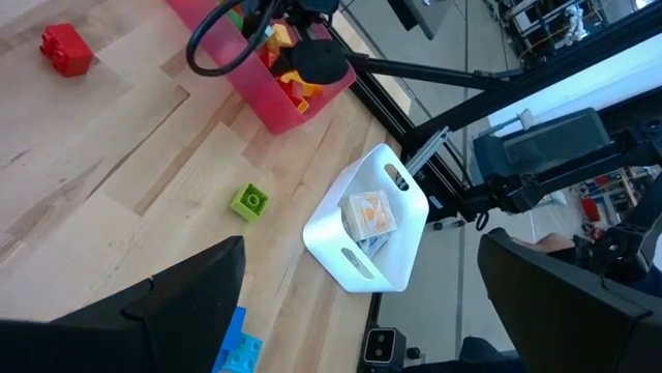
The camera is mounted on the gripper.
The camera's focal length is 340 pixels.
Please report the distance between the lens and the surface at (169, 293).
0.068 m
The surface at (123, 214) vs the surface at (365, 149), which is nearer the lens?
The surface at (123, 214)
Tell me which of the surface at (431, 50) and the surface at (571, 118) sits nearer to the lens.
The surface at (571, 118)
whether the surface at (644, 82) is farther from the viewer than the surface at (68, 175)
Yes
